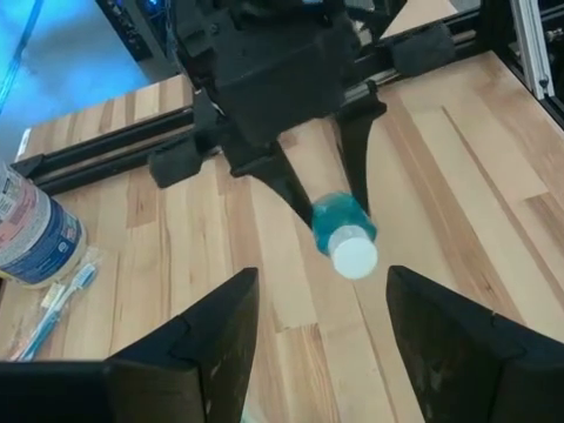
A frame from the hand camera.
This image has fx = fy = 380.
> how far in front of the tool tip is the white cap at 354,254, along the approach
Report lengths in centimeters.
7.5
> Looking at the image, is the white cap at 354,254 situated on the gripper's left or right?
right
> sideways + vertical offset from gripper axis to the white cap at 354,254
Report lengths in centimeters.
right by 2.0, down by 2.8
